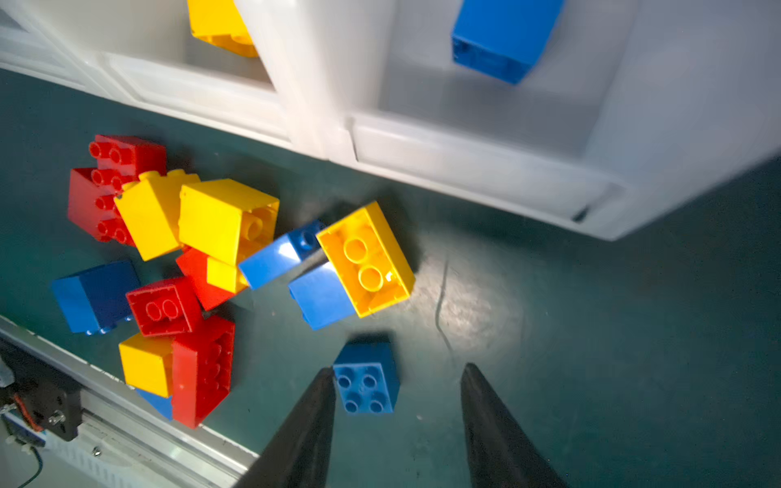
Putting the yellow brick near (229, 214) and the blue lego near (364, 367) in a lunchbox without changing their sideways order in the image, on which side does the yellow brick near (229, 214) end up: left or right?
Left.
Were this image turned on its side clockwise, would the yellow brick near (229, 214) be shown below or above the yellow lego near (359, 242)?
Above.
